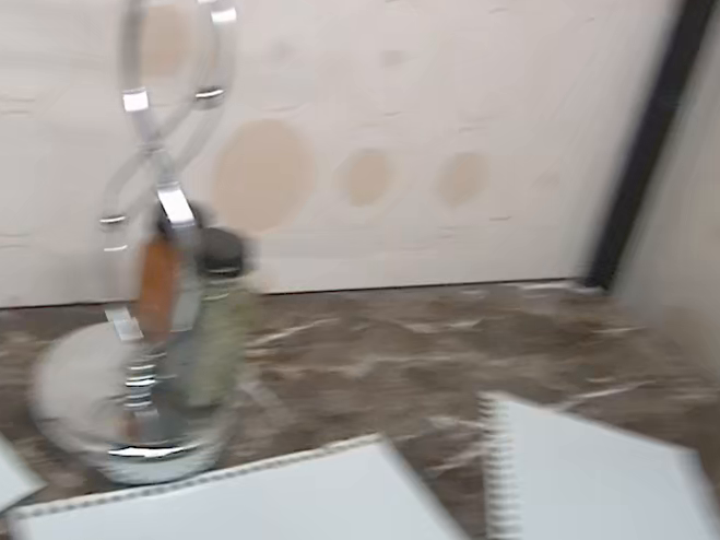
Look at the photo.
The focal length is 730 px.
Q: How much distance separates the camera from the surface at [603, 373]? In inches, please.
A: It's 27.5 in away.
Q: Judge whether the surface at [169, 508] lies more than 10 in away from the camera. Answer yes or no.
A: Yes.
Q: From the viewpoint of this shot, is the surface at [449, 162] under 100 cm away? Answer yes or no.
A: Yes.
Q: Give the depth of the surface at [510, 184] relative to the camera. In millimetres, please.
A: Maybe 826 mm.
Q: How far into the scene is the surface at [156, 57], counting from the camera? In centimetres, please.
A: It's about 57.8 cm away.
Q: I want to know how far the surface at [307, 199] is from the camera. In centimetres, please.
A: It's 71.3 cm away.
